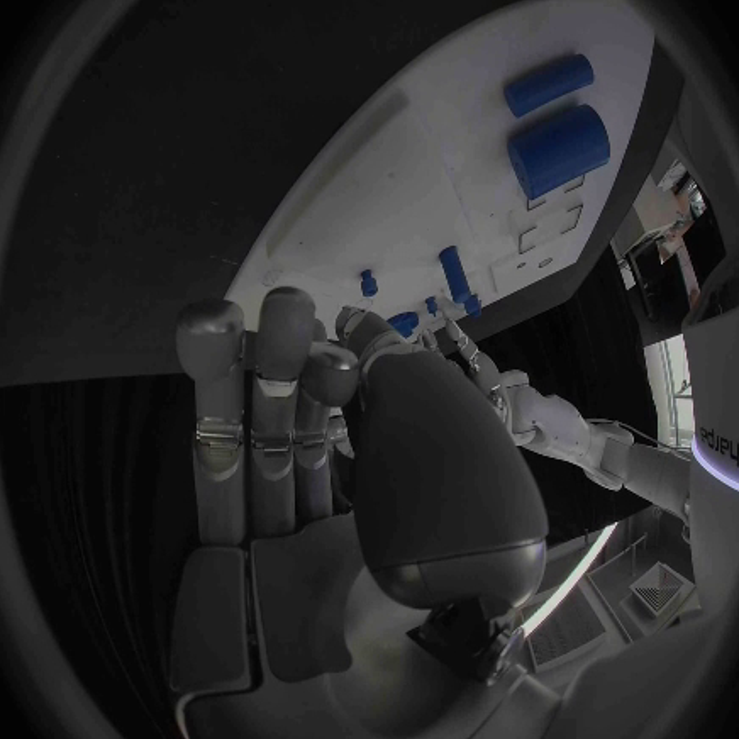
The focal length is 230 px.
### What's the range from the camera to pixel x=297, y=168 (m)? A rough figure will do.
About 0.10 metres.

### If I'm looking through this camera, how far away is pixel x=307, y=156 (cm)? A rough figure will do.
About 10 centimetres.

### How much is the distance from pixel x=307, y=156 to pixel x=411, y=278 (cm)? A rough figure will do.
About 14 centimetres.

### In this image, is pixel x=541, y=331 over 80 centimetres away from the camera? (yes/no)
Yes.

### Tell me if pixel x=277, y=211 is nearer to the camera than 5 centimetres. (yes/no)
No.

